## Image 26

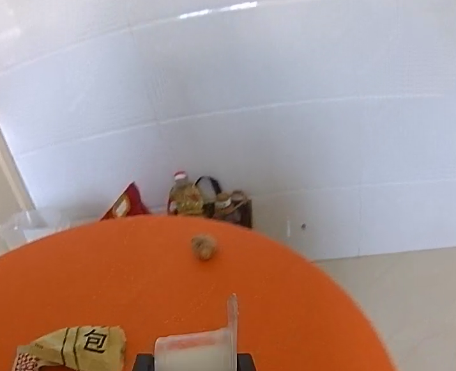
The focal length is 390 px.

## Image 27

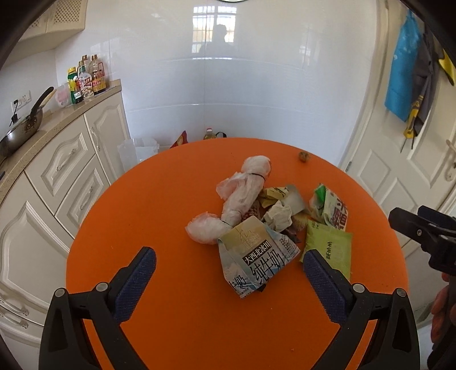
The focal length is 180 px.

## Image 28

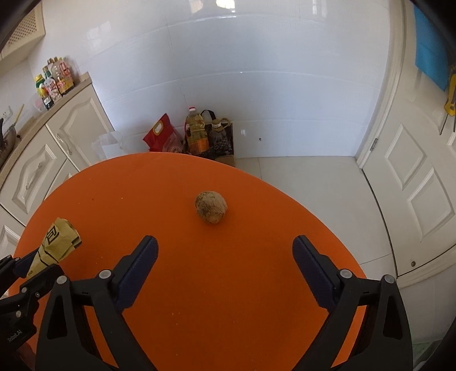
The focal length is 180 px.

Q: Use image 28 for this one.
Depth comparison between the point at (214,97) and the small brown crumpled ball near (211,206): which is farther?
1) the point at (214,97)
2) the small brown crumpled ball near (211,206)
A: 1)
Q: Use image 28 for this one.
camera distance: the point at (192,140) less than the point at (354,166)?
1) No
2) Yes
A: 2)
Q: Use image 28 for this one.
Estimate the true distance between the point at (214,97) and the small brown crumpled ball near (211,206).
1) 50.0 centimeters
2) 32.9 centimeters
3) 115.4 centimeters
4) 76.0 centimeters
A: 4)
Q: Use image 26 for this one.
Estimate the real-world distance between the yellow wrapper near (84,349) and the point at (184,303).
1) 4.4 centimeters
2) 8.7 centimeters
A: 2)
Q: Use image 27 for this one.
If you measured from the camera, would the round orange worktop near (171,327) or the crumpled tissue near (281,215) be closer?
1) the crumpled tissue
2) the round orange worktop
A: 2)
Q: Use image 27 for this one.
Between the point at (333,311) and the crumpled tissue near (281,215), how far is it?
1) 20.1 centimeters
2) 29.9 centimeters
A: 1)
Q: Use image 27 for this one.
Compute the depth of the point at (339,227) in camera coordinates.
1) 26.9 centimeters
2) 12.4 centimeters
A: 1)
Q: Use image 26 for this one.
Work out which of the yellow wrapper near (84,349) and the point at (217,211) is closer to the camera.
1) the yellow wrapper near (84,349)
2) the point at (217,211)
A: 1)
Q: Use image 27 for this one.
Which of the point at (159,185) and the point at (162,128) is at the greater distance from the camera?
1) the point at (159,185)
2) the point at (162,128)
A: 2)
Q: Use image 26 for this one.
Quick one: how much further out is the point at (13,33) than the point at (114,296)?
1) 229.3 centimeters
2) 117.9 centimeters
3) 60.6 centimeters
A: 3)
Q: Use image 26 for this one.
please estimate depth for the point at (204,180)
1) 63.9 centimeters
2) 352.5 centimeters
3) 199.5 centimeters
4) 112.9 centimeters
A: 4)
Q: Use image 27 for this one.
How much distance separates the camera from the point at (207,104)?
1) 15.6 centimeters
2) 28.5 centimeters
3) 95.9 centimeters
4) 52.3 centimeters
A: 3)
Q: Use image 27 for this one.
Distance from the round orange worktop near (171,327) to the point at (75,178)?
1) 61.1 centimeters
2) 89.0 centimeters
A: 1)
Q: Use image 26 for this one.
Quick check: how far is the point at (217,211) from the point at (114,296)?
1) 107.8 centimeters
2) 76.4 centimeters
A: 2)
